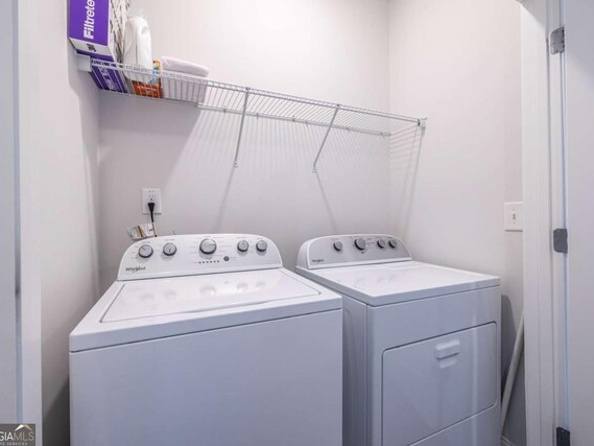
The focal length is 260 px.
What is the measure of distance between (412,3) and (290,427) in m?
2.52

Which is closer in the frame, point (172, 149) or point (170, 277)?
point (170, 277)

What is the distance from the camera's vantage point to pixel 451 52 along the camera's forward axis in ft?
5.15

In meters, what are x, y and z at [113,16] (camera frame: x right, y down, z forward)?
(-0.74, -0.84, 1.08)

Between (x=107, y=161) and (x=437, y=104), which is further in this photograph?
(x=437, y=104)

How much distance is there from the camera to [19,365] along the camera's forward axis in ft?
1.55

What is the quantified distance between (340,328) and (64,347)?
37.5 inches

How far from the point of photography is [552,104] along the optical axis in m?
1.05

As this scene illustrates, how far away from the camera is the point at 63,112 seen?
0.91m

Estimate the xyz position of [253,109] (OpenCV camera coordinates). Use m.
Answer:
(-0.27, -0.70, 1.63)

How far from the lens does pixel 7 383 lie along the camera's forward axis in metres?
0.46

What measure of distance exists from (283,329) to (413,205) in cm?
144

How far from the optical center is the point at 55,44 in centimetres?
87

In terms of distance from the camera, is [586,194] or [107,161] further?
[107,161]

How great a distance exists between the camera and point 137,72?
1140 millimetres

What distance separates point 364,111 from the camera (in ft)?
5.18

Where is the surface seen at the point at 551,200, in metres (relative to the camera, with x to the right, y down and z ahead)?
(1.05, -0.10, 1.06)

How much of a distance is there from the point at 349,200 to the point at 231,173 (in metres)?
0.85

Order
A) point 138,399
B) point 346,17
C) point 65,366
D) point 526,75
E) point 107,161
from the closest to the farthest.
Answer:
1. point 138,399
2. point 65,366
3. point 526,75
4. point 107,161
5. point 346,17

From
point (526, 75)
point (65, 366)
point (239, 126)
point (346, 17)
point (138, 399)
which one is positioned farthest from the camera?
point (346, 17)

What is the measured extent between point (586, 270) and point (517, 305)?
0.36 m

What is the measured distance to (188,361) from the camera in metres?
0.68

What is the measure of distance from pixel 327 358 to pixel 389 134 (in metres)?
1.75
